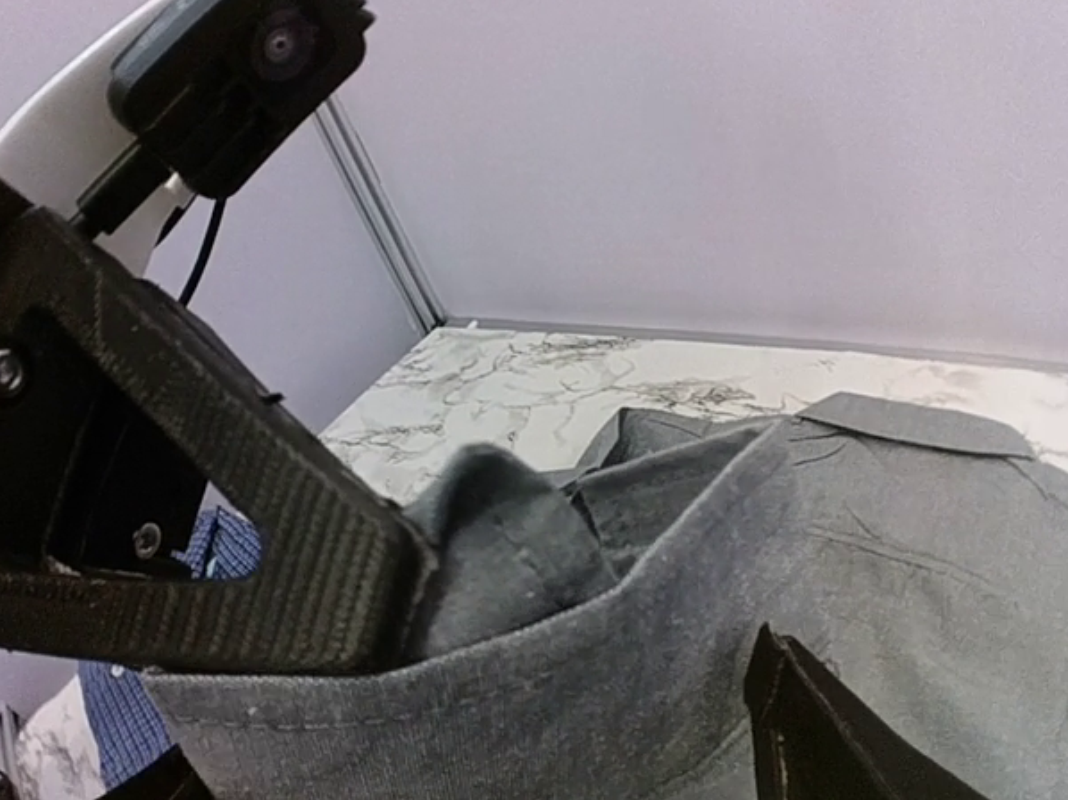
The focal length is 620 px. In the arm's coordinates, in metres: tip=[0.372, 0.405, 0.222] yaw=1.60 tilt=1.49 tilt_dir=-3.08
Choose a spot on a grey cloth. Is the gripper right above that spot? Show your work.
Grey cloth: pixel (897, 536)
Spot straight below the gripper: (519, 693)
Error right in the picture ≈ 0.148 m
Error up in the picture ≈ 0.144 m
Picture right, in the arm's axes = (cos(yaw), sin(yaw)) = (cos(1.60), sin(1.60)) = (-0.029, 1.000)
Picture up, in the arm's axes = (-sin(yaw), cos(yaw)) = (-1.000, -0.029)
Move = error right × picture right + error up × picture up = 0.148 × (-0.029, 1.000) + 0.144 × (-1.000, -0.029) = (-0.148, 0.144) m
New position = tip + move = (0.372, 0.405) + (-0.148, 0.144) = (0.224, 0.549) m
Distance to move = √((-0.148)² + 0.144²) = 0.206 m
Lined up (within 0.02 m)? 0.206 ≥ 0.02, so no
